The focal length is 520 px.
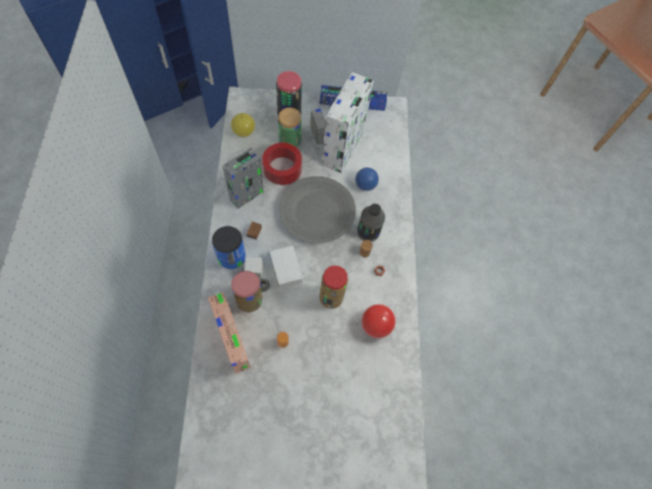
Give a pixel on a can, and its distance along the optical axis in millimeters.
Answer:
[247,291], 1187 millimeters

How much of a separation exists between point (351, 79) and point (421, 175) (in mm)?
1071

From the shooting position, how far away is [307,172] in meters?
1.479

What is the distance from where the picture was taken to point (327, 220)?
55.58 inches

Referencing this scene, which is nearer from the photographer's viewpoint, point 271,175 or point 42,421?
point 42,421

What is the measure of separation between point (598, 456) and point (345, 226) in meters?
1.329

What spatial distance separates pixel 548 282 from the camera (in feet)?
7.074

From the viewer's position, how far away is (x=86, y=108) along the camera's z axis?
131.4 cm

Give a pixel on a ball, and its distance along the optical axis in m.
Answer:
(367, 178), 1.408 m

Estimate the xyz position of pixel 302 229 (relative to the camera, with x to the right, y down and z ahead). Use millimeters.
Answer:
(-64, -40, 1390)

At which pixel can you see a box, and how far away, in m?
(318,125), 1.455 m

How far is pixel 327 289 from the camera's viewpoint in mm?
1191

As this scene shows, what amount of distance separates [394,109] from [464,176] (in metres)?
0.876

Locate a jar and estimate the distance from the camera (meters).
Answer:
(289, 126), 1.414 meters

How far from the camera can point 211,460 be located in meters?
1.143

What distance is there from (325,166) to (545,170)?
137.2 centimetres

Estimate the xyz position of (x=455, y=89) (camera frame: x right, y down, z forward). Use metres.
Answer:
(0.648, -0.775, 2.580)

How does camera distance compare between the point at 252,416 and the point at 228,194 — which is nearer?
the point at 252,416

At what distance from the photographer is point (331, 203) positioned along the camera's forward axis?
1.436 m

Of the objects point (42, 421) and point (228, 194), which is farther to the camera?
point (228, 194)

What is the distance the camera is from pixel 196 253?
2.122 meters
